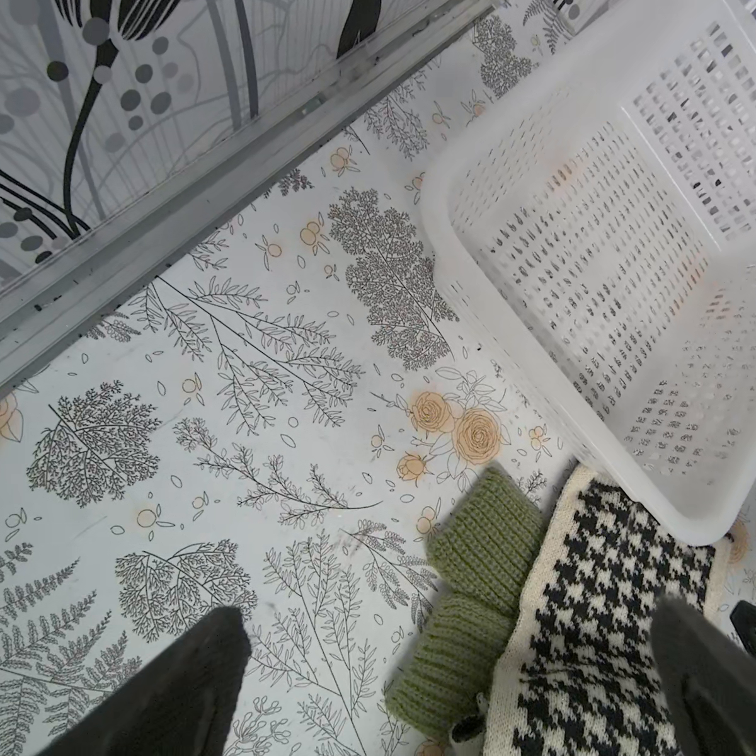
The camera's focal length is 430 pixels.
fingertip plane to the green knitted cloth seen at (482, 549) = 16cm.
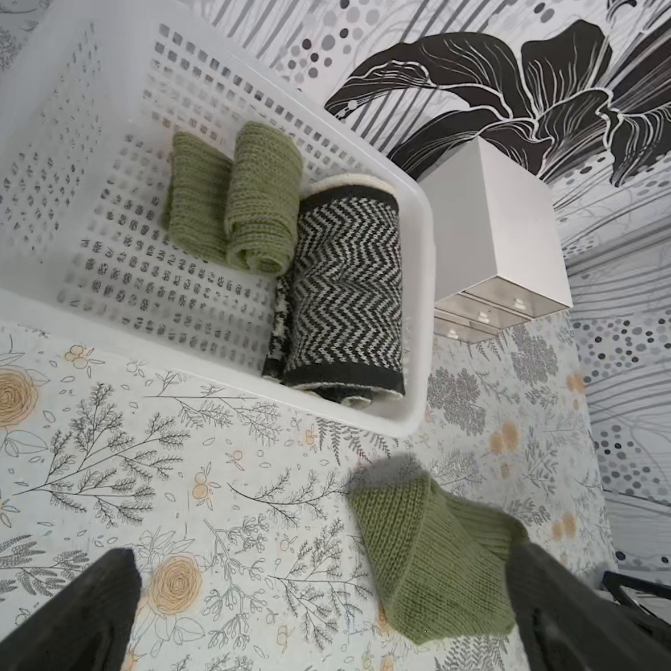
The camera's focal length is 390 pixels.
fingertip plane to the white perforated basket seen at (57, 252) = 25cm.
